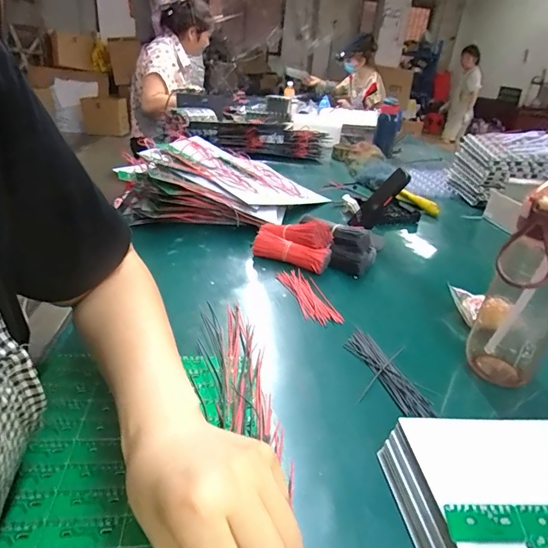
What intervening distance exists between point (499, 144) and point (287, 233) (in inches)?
28.20

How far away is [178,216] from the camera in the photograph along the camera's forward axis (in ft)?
2.342

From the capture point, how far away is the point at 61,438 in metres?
0.305

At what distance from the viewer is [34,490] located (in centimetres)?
26.7

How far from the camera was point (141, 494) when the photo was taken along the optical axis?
20.3 cm

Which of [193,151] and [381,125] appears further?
[381,125]

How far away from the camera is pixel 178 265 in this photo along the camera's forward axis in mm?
585

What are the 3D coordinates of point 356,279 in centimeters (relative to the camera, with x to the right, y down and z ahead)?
(12.7, 0.9, 60.8)

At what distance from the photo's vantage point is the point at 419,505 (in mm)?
272

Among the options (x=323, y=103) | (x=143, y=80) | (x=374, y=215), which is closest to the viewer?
(x=374, y=215)

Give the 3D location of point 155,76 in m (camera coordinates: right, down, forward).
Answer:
(-0.545, -0.904, 1.828)

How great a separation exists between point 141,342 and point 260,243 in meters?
0.356

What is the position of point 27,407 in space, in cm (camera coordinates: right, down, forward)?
(-14.1, 7.6, 22.8)

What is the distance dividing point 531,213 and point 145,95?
1877 millimetres

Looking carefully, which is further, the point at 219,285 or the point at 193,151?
the point at 193,151

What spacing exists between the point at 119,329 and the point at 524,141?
1.097 m

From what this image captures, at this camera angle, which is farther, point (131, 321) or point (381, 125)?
point (381, 125)

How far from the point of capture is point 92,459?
293 mm

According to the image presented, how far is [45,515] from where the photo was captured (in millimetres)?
254

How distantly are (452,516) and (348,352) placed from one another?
0.716ft

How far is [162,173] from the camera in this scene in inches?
26.70

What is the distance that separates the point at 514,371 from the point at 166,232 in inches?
21.24

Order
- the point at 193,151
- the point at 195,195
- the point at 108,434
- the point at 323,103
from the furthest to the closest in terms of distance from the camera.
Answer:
1. the point at 323,103
2. the point at 193,151
3. the point at 195,195
4. the point at 108,434
